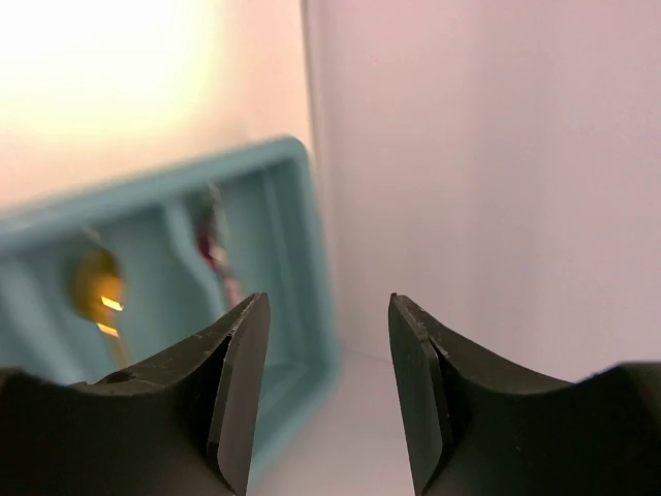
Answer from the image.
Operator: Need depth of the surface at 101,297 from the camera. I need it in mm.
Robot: ~313 mm
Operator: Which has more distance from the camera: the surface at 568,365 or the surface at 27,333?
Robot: The surface at 568,365
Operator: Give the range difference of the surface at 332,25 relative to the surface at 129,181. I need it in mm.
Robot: ~259 mm
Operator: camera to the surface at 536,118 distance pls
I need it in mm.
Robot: ~415 mm
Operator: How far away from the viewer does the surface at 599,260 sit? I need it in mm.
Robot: ~418 mm
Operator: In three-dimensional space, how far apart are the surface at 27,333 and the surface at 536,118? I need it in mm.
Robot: ~471 mm
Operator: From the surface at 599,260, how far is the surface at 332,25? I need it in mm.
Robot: ~416 mm
